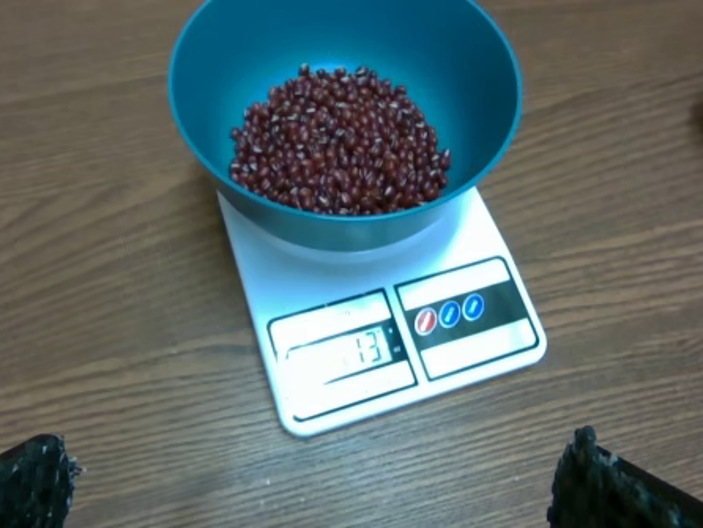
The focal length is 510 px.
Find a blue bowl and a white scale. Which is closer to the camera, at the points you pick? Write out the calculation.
Blue bowl: at (344, 95), depth ≈ 30.6 cm
White scale: at (399, 339), depth ≈ 27.5 cm
Depths: 27.5 < 30.6
Answer: white scale
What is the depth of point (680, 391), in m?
0.29
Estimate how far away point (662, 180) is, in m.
0.35
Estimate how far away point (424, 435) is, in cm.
27.2
